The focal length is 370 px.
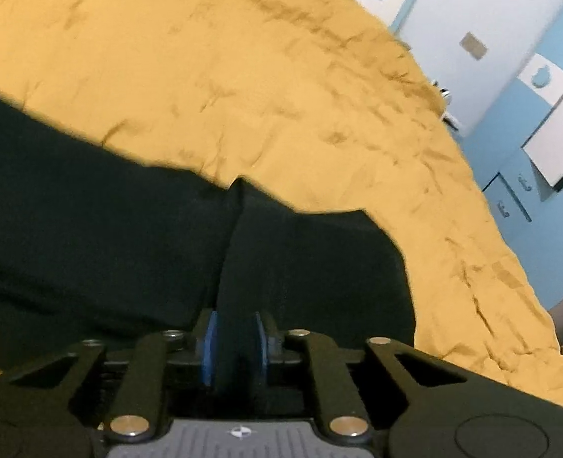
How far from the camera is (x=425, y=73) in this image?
6.070 ft

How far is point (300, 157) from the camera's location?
0.408 meters

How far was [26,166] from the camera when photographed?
0.664 ft

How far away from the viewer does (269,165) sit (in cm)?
36.7

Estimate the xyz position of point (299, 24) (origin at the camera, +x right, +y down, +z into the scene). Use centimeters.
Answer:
(6.9, -60.7, 100.5)

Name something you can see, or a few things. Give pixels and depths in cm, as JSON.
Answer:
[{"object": "pants", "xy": [4, 194], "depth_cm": 18.2}]

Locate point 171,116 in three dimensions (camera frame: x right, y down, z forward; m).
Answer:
(-0.106, -0.111, 0.344)

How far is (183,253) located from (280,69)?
0.488 metres

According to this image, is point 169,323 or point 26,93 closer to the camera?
point 169,323

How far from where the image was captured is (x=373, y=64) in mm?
1136

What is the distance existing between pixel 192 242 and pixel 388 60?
47.39 inches

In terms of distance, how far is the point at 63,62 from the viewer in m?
0.314

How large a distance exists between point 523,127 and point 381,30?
1032mm

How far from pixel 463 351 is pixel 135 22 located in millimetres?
604

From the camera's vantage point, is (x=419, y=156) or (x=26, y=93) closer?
(x=26, y=93)

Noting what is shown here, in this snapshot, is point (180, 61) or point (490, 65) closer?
point (180, 61)

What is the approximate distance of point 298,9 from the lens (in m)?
1.049

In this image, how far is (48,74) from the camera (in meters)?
0.286
